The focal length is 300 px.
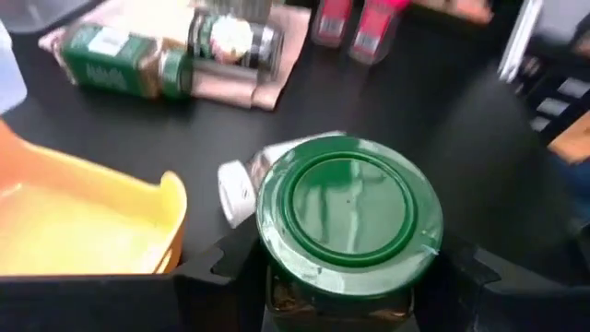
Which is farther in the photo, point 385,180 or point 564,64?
point 564,64

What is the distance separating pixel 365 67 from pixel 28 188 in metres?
0.375

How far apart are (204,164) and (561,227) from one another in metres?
0.332

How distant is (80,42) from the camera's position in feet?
0.836

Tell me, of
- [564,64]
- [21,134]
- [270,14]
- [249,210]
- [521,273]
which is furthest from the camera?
[564,64]

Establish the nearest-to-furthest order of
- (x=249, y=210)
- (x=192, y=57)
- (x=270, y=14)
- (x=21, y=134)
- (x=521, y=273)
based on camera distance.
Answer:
(x=521, y=273)
(x=249, y=210)
(x=21, y=134)
(x=192, y=57)
(x=270, y=14)

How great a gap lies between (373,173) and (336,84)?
0.306 metres

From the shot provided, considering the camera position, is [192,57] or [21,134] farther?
[192,57]

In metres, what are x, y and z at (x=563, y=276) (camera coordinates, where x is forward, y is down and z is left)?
(0.242, 0.087, -0.218)

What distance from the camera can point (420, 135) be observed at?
0.330 metres

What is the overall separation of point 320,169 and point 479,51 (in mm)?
578

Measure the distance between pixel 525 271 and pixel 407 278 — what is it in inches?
0.96

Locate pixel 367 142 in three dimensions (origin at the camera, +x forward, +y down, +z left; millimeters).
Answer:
(86, -8, -20)

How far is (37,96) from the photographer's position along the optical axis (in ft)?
0.866

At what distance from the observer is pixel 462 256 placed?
0.220 ft

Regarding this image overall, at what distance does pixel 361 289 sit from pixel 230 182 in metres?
0.143

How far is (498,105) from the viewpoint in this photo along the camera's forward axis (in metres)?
0.405

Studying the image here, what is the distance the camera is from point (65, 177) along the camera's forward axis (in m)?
0.191

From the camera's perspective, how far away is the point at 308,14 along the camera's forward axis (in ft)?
1.477

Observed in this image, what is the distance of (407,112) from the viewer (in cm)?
35.4

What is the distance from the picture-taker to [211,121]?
28.4cm

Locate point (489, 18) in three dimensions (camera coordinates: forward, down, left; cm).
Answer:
(55.8, -28.4, -36.3)
